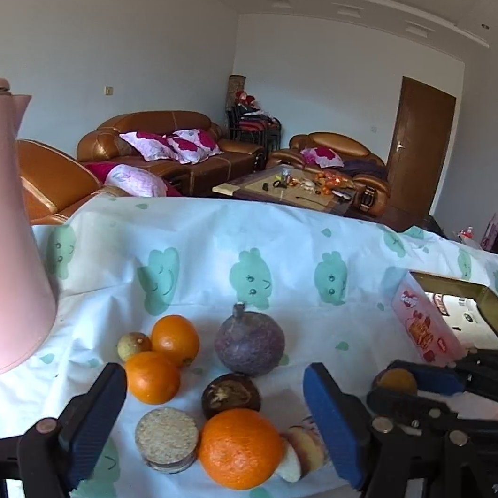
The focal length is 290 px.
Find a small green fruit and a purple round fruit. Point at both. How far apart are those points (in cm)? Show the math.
Small green fruit: pixel (133, 345), depth ≈ 19.8 cm
Purple round fruit: pixel (249, 345), depth ≈ 18.7 cm
Offset in the image plane ≈ 8.1 cm
Depth offset = 19.8 - 18.7 = 1.1 cm
Distance = √(offset in the image plane² + depth offset²) = √(8.1² + 1.1²) = 8.2 cm
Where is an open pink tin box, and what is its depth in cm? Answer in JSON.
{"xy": [457, 314], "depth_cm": 29.5}
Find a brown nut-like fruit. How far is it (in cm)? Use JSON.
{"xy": [230, 394], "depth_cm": 17.2}
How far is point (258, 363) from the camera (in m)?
0.189
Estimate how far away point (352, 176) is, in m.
3.009
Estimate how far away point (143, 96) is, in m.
2.484
